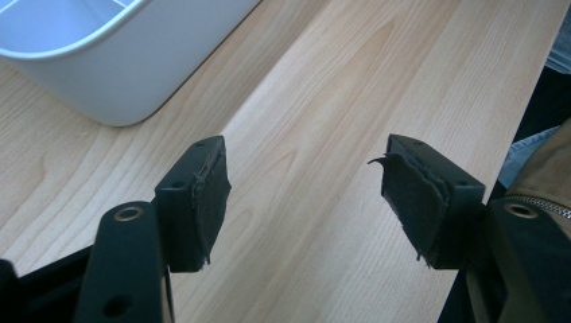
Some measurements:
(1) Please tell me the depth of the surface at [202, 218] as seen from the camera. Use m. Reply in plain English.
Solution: The surface at [202, 218] sits about 0.080 metres away.
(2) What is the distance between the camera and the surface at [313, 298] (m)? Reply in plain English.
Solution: Depth: 0.168 metres.
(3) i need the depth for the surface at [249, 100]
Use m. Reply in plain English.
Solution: About 0.210 metres.
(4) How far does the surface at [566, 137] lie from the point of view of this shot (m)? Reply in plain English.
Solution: Close to 0.282 metres.
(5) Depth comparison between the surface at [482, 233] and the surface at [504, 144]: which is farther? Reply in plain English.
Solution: The surface at [504, 144].
